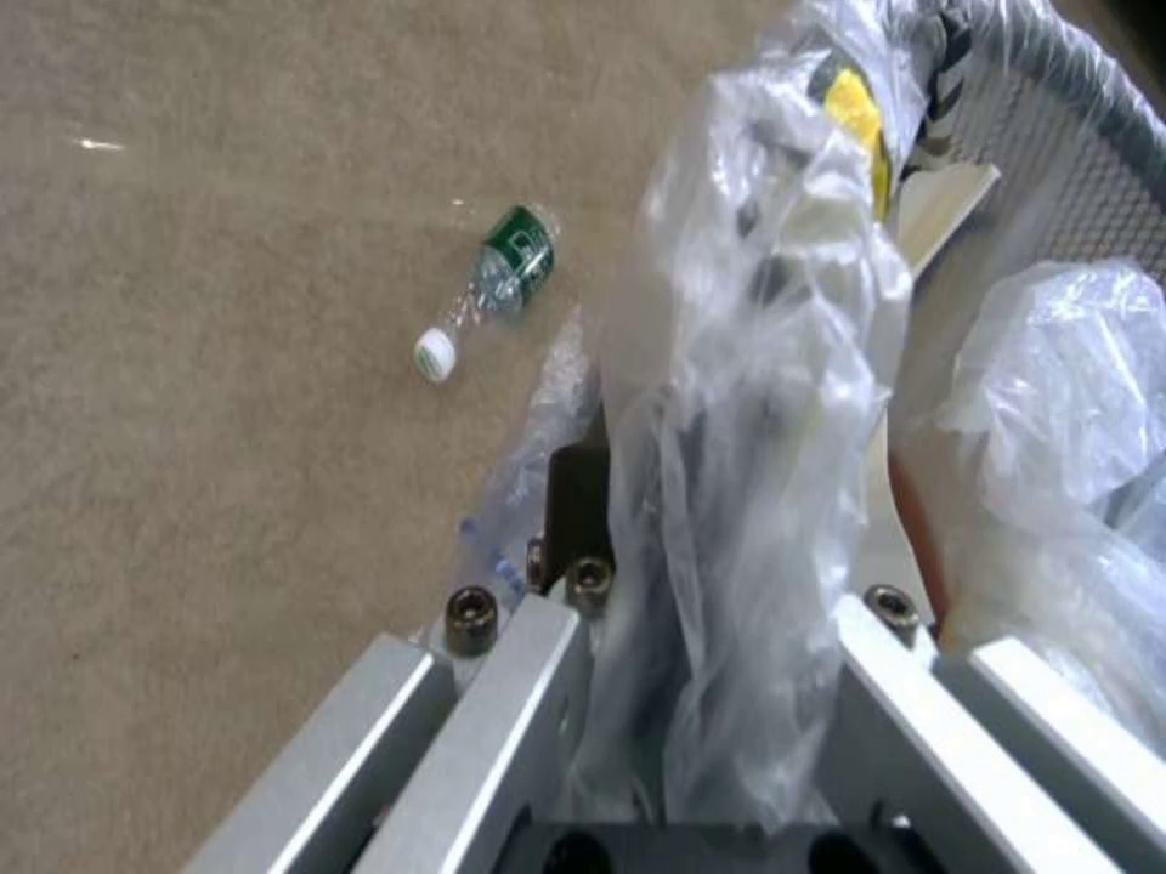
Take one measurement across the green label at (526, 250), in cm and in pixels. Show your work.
True span ≈ 4.4 cm
Opposite edges: (508, 262), (549, 236)
Span in the image = √((549 − 508)² + (262 − 236)²) = 49 px
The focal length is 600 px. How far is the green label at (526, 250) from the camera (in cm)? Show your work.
Distance = focal length × true span ÷ span in the image = 600 × 4.4 ÷ 49 = 53.9 cm
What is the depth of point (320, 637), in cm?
40.9
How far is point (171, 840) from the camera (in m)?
0.34
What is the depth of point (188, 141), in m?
0.48
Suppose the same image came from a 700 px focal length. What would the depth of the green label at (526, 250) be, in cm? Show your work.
Distance = focal length × true span ÷ span in the image = 700 × 4.4 ÷ 49 = 62.9 cm
